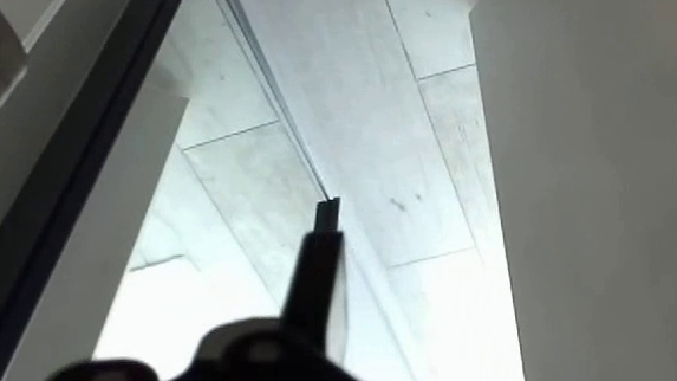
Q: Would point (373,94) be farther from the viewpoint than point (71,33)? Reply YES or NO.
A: YES
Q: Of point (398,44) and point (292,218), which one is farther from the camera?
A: Point (292,218) sits farther back.
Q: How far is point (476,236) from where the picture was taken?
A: Roughly 1.70m from the viewpoint.
